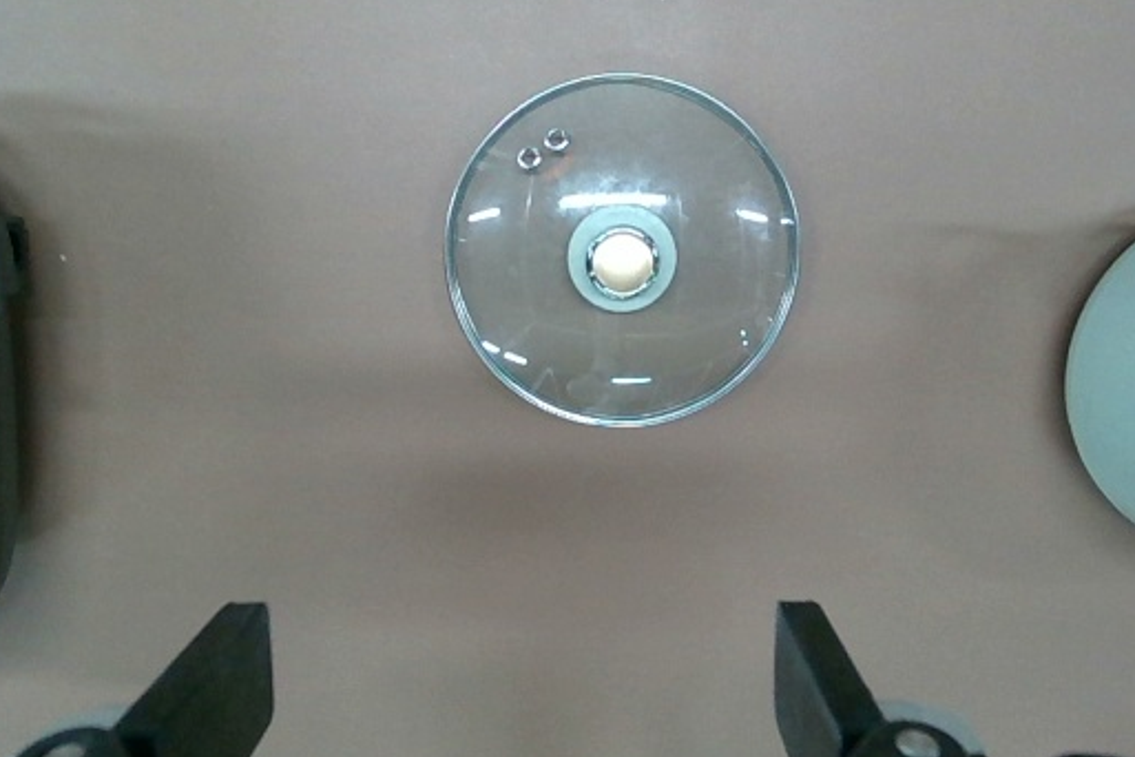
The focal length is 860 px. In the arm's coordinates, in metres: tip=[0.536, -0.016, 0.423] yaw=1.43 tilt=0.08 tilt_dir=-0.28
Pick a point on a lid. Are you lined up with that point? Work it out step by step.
Lid: pixel (620, 246)
Spot straight below the gripper: (572, 282)
Error right in the image ~ 0.033 m
Error up in the image ~ 0.025 m
Image right, in the arm's axes = (cos(yaw), sin(yaw)) = (cos(1.43), sin(1.43)) = (0.140, 0.990)
Image up, in the arm's axes = (-sin(yaw), cos(yaw)) = (-0.990, 0.140)
Move = error right * image right + error up * image up = 0.033 * (0.140, 0.990) + 0.025 * (-0.990, 0.140) = (-0.020, 0.036) m
New position = tip + move = (0.536, -0.016) + (-0.020, 0.036) = (0.516, 0.020) m
Distance to move = sqrt((-0.020)**2 + 0.036**2) = 0.041 m
Lined up (within 0.02 m)? 0.041 >= 0.02, so no
